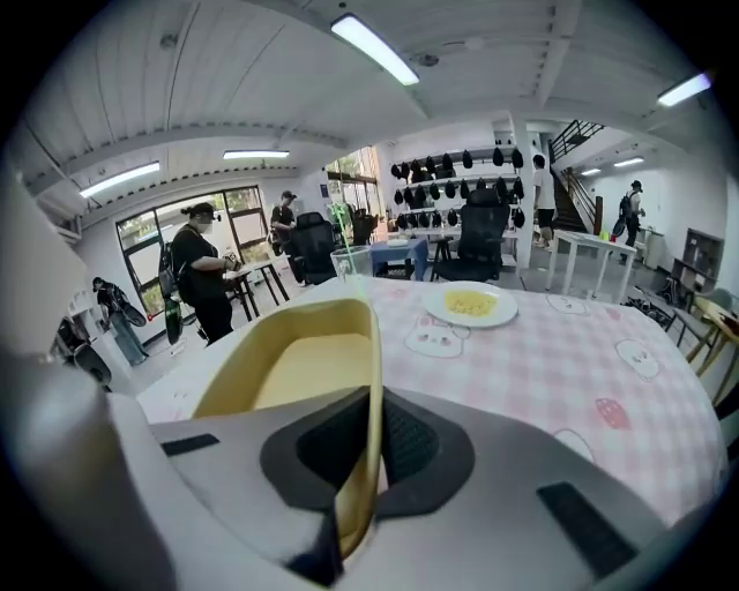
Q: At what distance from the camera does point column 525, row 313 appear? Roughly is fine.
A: 0.2 m
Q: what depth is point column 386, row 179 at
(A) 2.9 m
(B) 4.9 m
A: B
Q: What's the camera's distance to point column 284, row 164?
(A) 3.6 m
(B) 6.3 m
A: A
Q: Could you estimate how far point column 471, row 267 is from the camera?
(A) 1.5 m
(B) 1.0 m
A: A
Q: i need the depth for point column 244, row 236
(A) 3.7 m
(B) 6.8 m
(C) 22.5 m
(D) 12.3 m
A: A
